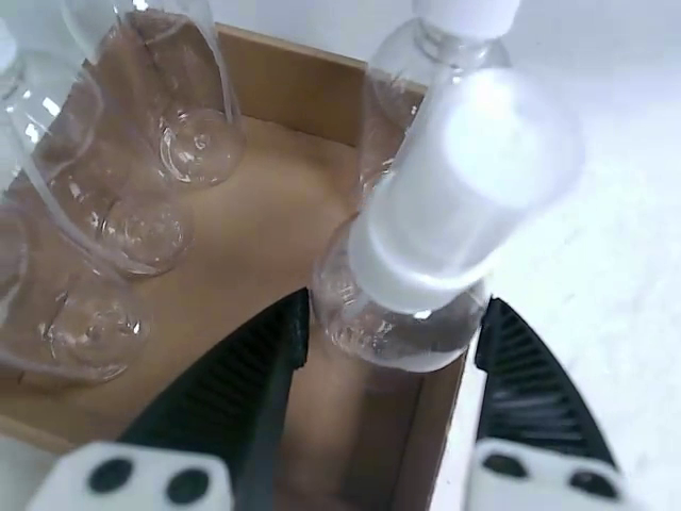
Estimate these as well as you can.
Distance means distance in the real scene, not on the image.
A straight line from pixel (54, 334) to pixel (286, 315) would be 12.1 centimetres long.
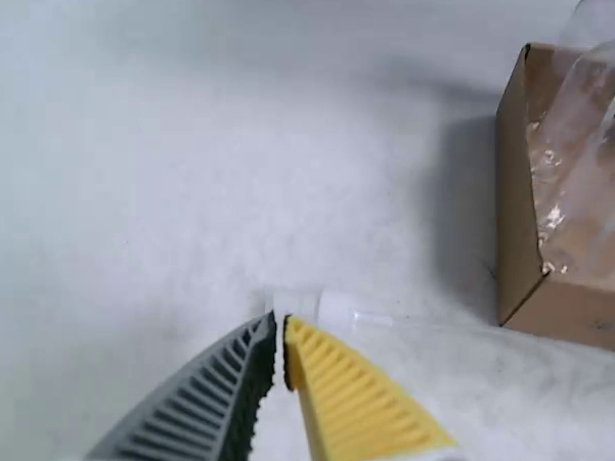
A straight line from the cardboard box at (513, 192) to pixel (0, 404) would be 25.7 centimetres long.
